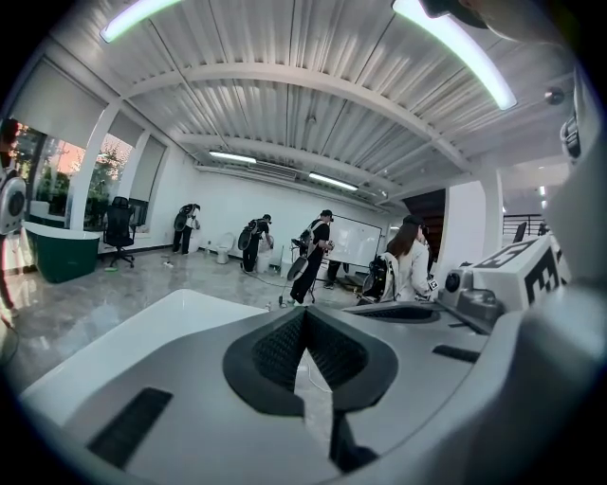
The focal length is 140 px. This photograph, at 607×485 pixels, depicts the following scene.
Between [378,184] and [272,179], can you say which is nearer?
[378,184]

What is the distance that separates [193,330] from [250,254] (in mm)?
2521

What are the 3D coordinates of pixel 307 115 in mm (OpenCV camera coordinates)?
(62, -1800, 1700)

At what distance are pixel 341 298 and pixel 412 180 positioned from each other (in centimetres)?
301.8

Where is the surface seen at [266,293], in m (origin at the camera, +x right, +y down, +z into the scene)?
(-0.662, 0.996, 2.462)

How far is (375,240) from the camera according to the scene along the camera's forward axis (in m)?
2.861

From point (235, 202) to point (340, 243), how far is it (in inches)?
127.95

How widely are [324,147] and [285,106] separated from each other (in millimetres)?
1071

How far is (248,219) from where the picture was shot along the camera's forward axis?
13.362 ft

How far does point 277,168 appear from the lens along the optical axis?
337.4cm

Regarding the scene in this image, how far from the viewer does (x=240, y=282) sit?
2.613 metres

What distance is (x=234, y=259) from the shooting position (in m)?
4.035

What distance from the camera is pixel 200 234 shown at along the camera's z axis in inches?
151.26

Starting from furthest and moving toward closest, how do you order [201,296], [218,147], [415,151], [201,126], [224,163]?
1. [224,163]
2. [218,147]
3. [201,126]
4. [415,151]
5. [201,296]

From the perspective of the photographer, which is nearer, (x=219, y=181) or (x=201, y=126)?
(x=201, y=126)

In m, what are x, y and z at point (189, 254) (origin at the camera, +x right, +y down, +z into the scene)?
(-3.117, 0.434, 3.295)

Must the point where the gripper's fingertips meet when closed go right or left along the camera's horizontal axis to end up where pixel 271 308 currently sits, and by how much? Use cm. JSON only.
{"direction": "left", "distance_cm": 48.5}

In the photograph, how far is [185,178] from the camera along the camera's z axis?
10.721 ft

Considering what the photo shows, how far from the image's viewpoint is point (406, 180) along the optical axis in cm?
264.6

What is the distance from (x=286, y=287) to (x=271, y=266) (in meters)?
1.391

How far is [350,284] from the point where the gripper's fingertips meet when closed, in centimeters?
391.8

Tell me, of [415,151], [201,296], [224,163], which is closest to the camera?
[201,296]

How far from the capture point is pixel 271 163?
3.447 metres

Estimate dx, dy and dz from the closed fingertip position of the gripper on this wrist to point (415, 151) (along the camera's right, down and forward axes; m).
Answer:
(1.569, -1.285, 1.405)

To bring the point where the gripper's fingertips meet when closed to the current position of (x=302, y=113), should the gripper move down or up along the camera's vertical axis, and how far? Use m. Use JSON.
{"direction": "up", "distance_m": 1.865}

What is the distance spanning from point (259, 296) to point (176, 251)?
2.881 metres

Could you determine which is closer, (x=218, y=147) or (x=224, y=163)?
(x=218, y=147)
